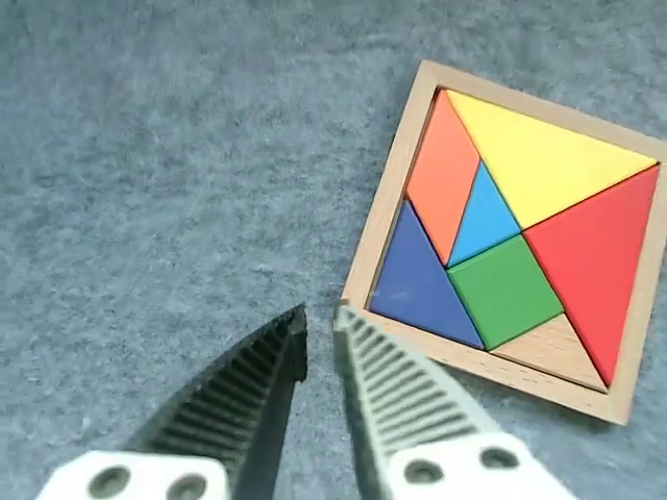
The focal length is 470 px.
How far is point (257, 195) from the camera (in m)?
0.202
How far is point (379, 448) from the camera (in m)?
0.080
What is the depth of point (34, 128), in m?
0.202
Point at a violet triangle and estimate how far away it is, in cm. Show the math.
Location: (422, 282)
Edges: (374, 310), (445, 273)
Size in the image = sqrt((445 - 374)**2 + (310 - 273)**2) = 80 px
Physical size ~ 3.3 cm
Distance from the camera = focal length * physical size / size in the image = 470 * 3.3 / 80 = 19.4 cm
